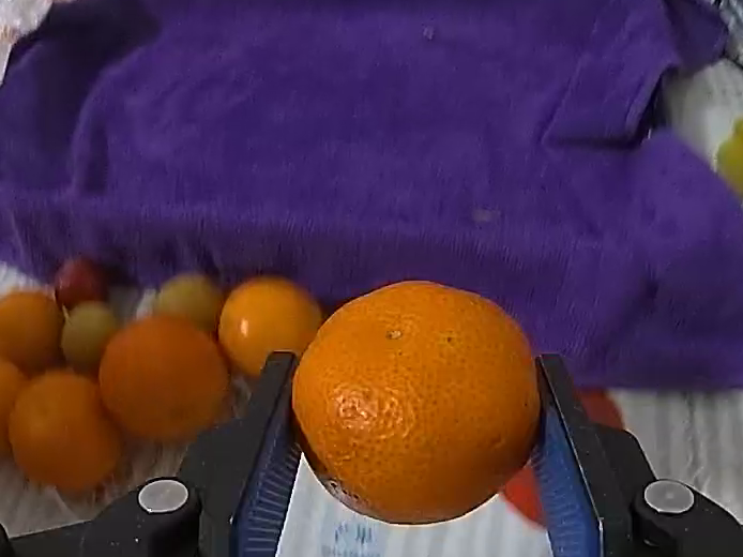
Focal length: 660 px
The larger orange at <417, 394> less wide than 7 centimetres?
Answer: yes
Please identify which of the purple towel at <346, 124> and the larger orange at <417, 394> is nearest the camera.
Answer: the larger orange
